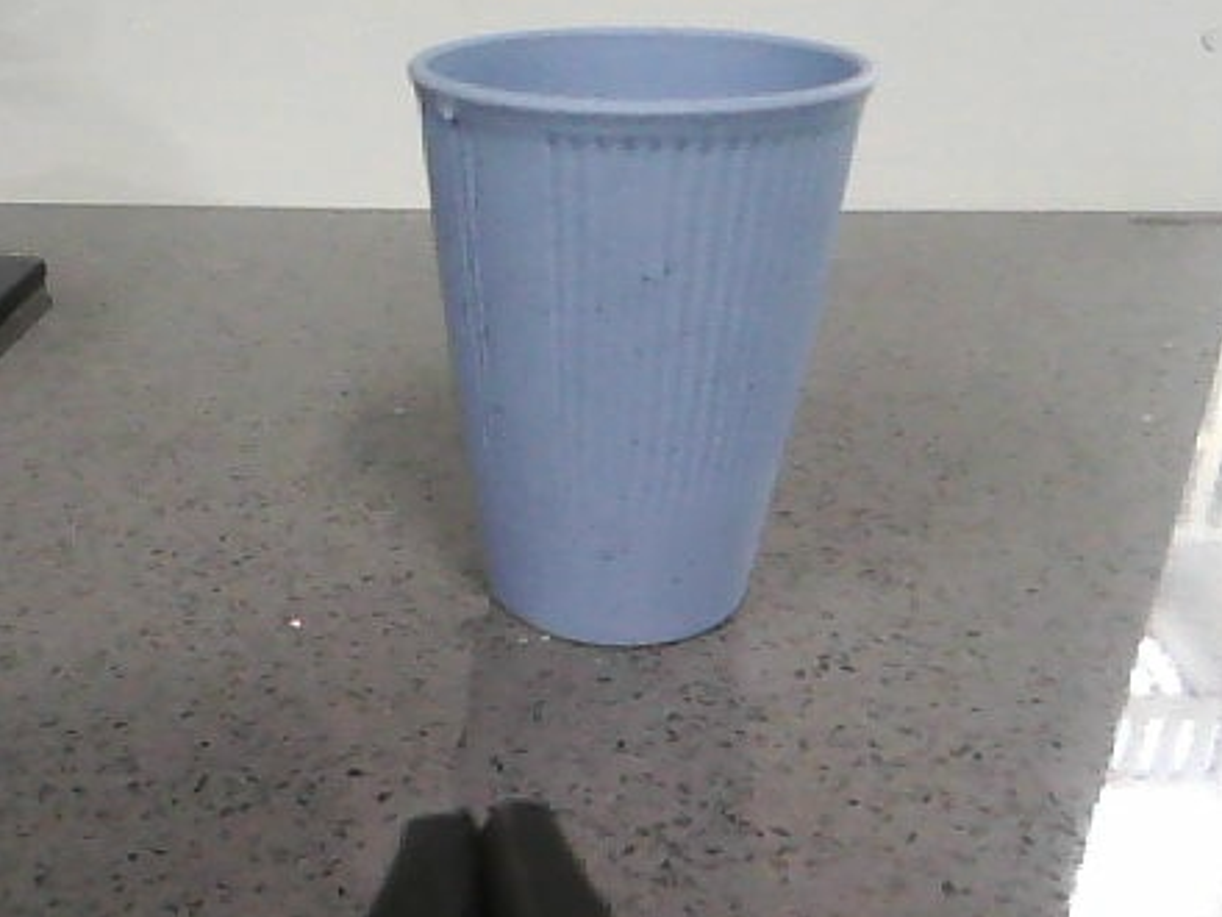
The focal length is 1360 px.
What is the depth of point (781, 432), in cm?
26.0
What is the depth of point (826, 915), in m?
0.21
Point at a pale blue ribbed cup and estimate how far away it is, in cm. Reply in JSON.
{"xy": [642, 320], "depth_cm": 23.0}
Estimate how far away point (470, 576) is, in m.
0.30
